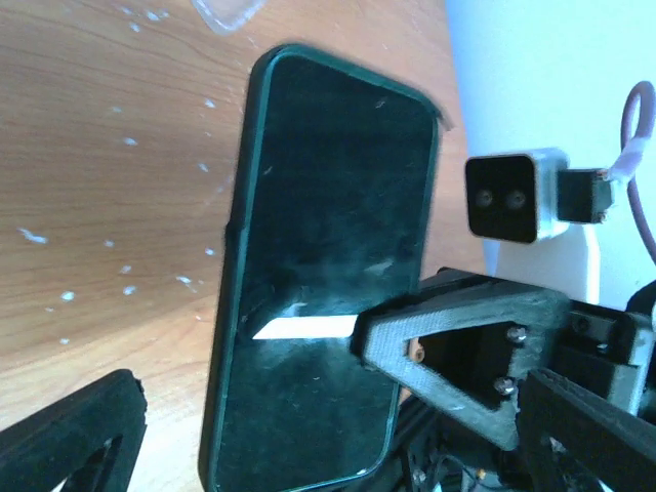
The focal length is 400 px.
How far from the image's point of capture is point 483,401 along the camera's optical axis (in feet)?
0.51

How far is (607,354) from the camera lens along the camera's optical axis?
0.492 feet

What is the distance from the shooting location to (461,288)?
17.5 centimetres

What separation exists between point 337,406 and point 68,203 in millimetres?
163

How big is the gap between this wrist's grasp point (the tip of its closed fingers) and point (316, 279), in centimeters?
4.6

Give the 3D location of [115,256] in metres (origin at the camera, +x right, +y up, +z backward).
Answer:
(-0.111, -0.005, -0.212)

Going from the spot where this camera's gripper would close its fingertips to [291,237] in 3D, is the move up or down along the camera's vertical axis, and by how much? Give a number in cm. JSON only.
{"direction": "up", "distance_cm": 3.8}

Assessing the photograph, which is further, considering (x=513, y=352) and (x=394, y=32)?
(x=394, y=32)

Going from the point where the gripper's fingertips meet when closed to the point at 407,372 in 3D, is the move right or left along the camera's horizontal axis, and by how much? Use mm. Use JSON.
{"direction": "right", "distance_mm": 29}

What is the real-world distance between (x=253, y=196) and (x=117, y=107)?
0.15m

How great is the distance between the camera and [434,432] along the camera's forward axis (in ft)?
1.43

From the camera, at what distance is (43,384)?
18.1 cm

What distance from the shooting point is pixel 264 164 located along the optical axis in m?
0.12

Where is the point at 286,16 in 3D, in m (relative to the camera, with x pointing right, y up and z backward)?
(-0.033, 0.200, -0.345)

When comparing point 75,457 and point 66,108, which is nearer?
point 75,457

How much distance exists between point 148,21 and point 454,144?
501 mm

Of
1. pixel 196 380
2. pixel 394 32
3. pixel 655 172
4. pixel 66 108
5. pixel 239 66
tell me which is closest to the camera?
pixel 66 108

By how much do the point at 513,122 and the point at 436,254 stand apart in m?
0.32

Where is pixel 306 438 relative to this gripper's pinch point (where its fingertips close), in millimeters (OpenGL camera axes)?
(-7, -31, -44)

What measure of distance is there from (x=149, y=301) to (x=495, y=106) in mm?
673

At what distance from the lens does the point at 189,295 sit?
0.801 ft

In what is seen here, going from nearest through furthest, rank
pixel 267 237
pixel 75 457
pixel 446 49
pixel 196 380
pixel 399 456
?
1. pixel 75 457
2. pixel 267 237
3. pixel 196 380
4. pixel 399 456
5. pixel 446 49

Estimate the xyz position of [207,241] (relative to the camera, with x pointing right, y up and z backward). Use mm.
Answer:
(-76, 4, -259)

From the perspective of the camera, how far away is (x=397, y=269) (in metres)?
0.15

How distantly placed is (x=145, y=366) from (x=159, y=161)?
118 mm

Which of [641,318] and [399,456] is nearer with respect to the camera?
[641,318]

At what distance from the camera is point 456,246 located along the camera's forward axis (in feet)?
1.94
